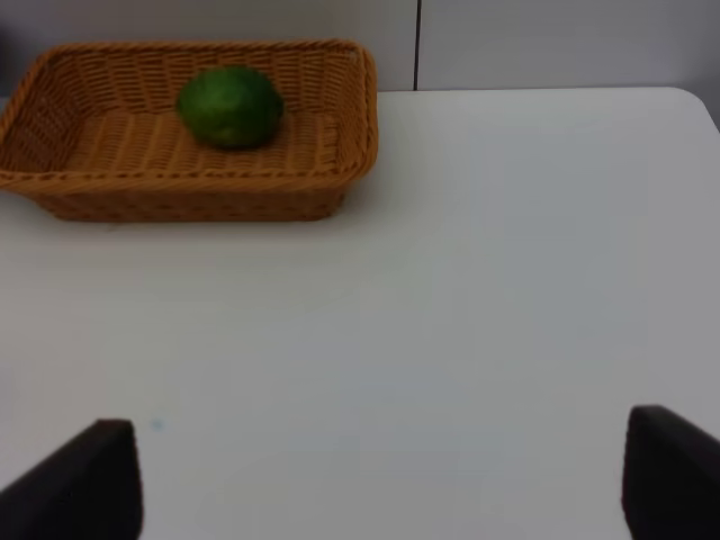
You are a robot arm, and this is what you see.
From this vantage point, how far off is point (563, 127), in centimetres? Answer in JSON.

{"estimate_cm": 64.9}

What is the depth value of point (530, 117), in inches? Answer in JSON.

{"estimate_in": 26.0}

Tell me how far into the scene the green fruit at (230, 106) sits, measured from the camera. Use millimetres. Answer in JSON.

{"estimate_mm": 571}

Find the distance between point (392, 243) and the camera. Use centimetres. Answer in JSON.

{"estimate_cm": 54.1}

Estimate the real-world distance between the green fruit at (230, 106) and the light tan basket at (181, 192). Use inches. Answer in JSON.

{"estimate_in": 4.3}

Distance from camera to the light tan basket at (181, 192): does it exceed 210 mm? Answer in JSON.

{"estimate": true}

